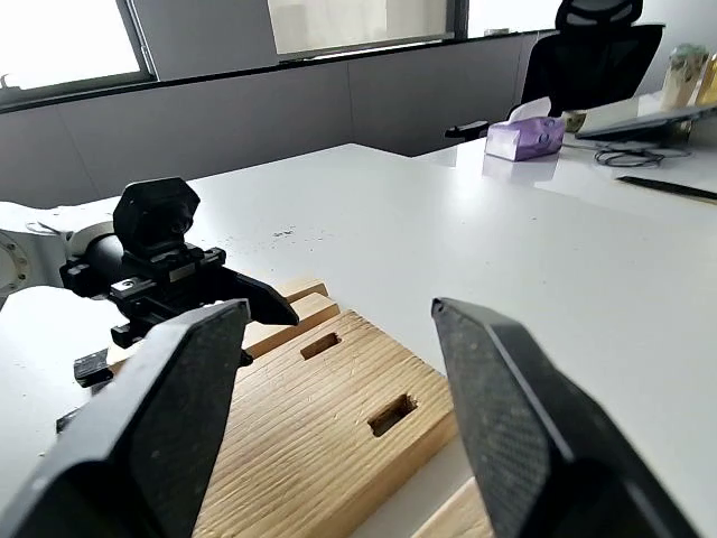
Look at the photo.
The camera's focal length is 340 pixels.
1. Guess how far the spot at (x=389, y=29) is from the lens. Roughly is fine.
1534 millimetres.
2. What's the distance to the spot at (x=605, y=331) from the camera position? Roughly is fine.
284 millimetres.
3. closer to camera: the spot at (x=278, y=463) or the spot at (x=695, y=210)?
The spot at (x=278, y=463).
